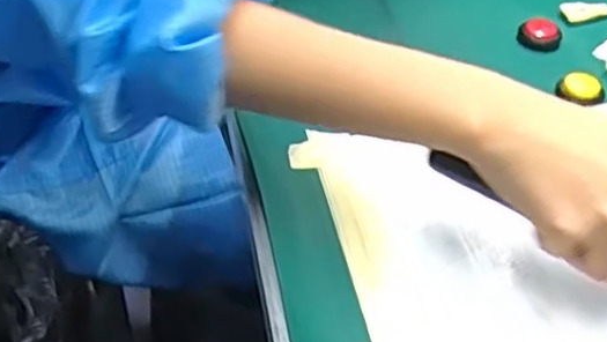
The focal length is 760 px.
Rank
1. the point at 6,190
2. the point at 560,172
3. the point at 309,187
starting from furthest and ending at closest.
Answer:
the point at 6,190 → the point at 309,187 → the point at 560,172

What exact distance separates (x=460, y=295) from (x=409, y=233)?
45 millimetres

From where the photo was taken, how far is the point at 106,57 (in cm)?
37.4

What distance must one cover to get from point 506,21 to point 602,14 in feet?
0.280

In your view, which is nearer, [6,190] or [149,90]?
[149,90]

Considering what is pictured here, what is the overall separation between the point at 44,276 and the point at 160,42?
0.276m

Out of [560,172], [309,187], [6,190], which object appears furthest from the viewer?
[6,190]

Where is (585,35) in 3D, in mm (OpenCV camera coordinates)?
(217, -106, 613)

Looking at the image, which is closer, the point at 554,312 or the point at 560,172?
the point at 560,172

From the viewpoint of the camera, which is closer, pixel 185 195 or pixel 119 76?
pixel 119 76

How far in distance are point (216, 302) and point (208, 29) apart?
75.9cm

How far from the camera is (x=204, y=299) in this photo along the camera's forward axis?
1080 mm

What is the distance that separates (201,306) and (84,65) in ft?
2.423

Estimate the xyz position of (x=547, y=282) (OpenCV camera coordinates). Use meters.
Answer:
(0.134, 0.061, 0.448)

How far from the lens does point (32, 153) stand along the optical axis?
610mm

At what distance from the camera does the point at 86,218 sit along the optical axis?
61.7cm

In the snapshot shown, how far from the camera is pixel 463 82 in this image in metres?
0.386

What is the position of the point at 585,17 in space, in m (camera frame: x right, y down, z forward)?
(0.224, -0.123, 0.631)

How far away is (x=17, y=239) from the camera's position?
579 mm

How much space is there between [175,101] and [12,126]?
0.858ft

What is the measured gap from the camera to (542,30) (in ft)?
2.026

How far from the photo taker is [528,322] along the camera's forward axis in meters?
0.451

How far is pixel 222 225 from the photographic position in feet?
2.025
